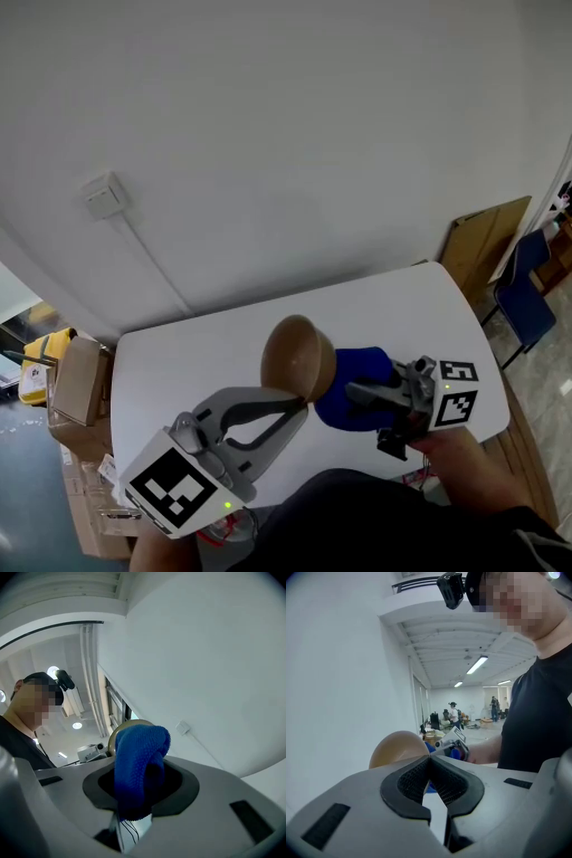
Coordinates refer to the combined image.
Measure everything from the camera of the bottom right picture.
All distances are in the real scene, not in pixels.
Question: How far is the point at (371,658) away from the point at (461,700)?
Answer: 4.92 meters

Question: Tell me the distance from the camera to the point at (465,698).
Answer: 4.78 meters

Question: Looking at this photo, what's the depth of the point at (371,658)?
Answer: 0.55 meters

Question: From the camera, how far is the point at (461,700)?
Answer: 4.82 meters

